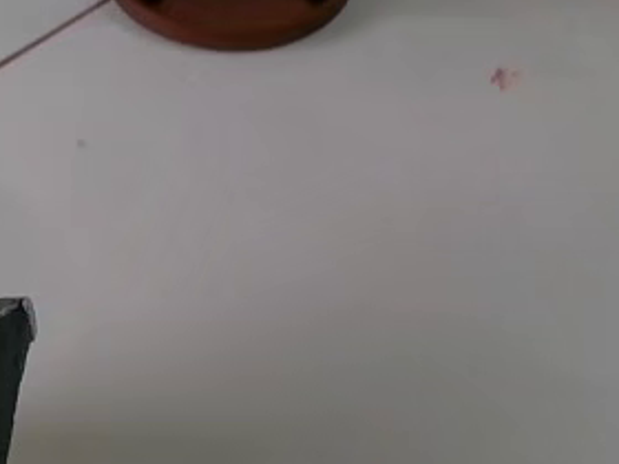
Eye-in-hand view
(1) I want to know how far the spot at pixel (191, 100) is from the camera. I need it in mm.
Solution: 310 millimetres
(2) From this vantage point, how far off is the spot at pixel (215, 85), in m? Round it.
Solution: 0.31 metres
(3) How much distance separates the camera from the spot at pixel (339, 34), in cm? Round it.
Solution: 34 centimetres
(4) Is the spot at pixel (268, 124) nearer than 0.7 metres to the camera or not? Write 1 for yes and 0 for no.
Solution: 1
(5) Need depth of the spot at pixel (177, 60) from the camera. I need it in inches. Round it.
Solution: 13 inches
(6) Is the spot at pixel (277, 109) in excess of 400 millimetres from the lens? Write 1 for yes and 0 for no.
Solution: 0
